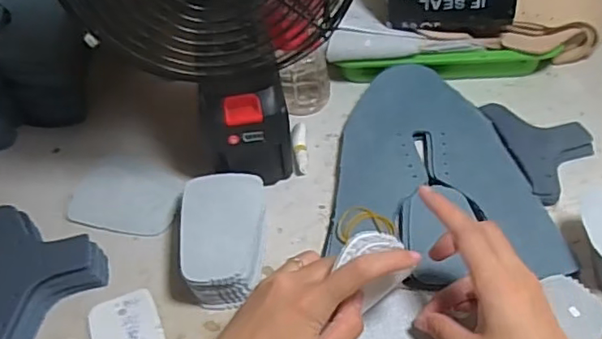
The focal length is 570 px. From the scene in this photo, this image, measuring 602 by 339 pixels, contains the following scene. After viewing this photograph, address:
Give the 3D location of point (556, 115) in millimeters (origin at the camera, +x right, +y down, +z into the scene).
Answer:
(263, -55, 590)

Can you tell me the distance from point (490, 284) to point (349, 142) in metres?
0.245

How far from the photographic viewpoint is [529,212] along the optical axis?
48.5 centimetres

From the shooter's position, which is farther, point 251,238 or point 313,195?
point 313,195

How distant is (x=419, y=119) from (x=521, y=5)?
177 mm

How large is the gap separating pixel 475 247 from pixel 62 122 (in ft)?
1.510

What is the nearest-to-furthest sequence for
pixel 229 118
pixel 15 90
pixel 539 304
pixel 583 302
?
pixel 539 304, pixel 583 302, pixel 229 118, pixel 15 90

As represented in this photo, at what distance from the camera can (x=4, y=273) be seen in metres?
0.451

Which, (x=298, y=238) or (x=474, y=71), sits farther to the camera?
(x=474, y=71)

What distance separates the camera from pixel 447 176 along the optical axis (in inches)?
20.30

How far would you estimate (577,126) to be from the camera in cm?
55.4

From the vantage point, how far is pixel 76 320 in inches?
17.91

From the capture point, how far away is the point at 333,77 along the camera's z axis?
2.120 feet

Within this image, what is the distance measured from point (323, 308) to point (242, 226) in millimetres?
140

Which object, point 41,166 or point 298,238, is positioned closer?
point 298,238

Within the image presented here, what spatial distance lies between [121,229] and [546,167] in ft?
1.274

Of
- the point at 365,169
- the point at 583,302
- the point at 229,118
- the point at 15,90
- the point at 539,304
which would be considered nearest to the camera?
the point at 539,304

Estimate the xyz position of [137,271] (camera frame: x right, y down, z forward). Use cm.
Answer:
(-13.9, 8.6, 48.6)

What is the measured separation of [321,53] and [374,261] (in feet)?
0.957

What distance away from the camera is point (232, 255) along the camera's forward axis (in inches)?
17.69

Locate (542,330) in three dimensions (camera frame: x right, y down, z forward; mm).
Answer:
(137, 91, 325)

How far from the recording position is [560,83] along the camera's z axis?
0.620m

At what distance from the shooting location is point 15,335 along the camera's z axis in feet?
1.413
